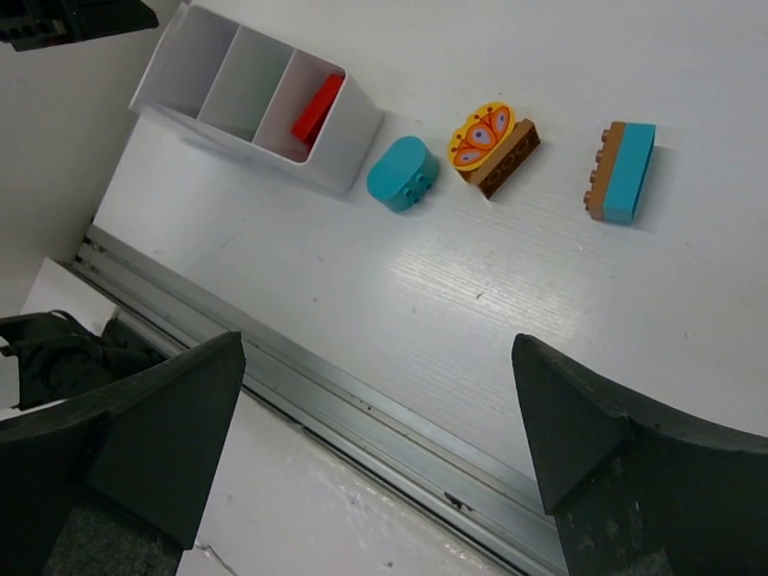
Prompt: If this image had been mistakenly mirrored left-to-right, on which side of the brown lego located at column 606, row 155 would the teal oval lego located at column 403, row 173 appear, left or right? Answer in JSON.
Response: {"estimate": "right"}

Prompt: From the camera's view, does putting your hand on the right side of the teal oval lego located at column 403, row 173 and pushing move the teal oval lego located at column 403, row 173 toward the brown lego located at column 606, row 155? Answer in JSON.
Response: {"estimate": "no"}

